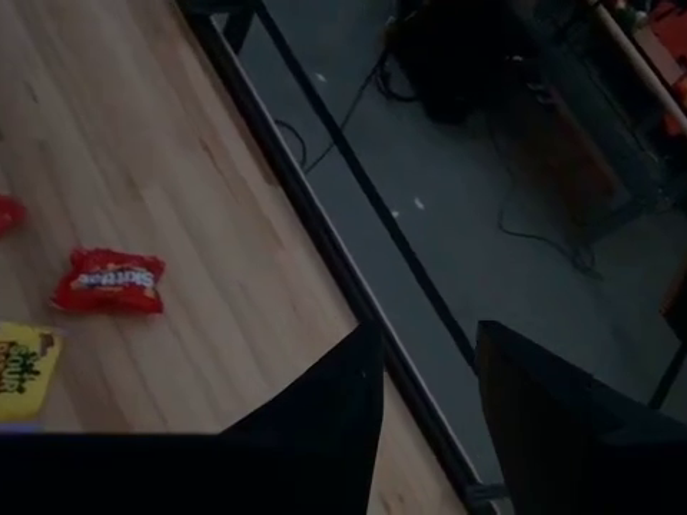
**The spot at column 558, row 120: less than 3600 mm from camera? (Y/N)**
Y

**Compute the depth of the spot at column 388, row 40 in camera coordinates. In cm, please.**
approximately 249.6 cm

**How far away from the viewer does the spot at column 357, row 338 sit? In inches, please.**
approximately 3.7 in

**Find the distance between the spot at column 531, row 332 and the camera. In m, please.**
approximately 2.079 m

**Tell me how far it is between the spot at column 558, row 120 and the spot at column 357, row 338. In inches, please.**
approximately 118.2 in

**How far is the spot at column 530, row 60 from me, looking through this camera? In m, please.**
approximately 2.284 m

